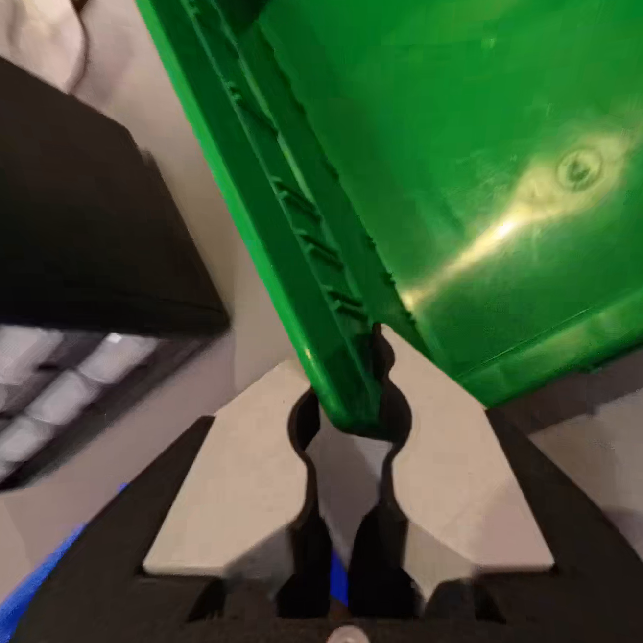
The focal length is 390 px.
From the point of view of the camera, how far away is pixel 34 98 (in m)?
0.24

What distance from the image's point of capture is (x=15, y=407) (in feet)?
0.83

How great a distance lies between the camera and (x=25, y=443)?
0.916 ft

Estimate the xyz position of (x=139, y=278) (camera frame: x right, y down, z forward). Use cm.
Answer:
(-9.1, -1.7, 21.8)

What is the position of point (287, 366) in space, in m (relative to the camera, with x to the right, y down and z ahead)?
(-0.009, 0.015, 0.114)

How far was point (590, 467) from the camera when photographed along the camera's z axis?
0.501 feet

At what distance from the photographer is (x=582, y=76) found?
17.6 cm

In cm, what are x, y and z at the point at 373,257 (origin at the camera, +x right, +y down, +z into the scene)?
(2.8, -2.7, 20.1)

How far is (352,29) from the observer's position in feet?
0.78

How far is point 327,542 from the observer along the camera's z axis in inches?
8.26

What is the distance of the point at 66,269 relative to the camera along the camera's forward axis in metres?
0.19

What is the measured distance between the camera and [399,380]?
0.10 meters
